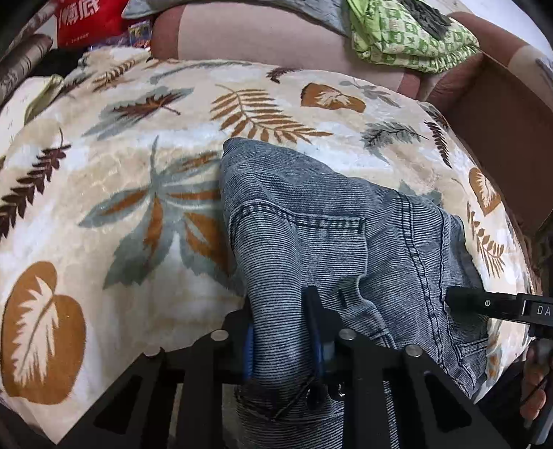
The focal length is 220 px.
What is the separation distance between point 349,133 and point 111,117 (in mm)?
336

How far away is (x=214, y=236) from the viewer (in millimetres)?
158

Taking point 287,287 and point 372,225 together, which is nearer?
point 287,287

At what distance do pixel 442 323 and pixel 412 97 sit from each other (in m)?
0.704

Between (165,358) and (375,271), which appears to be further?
(375,271)

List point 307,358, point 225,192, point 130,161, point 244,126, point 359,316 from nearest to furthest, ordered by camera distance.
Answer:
point 307,358 → point 359,316 → point 225,192 → point 130,161 → point 244,126

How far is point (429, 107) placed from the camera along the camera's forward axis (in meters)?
0.495

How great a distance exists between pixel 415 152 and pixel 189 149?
31.8cm

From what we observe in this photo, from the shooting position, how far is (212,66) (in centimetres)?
35.6

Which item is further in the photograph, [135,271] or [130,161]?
[130,161]

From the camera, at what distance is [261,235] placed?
4.32 inches

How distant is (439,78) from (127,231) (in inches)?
33.27

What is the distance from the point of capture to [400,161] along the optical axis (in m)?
0.268

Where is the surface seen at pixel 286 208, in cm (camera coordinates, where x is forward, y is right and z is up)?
(12.6, 0.6, 0.9)

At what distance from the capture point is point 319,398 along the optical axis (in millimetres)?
76

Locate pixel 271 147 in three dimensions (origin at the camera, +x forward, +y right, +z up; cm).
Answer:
(16.0, -0.4, 5.8)

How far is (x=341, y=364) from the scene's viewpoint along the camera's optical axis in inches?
2.51

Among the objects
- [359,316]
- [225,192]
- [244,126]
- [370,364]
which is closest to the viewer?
[370,364]

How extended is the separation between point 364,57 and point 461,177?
36.9cm

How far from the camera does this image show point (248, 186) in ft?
0.412

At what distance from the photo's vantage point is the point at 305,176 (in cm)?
14.1

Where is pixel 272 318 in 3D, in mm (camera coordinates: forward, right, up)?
(89, -2, -40)

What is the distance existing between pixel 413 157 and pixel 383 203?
202 mm
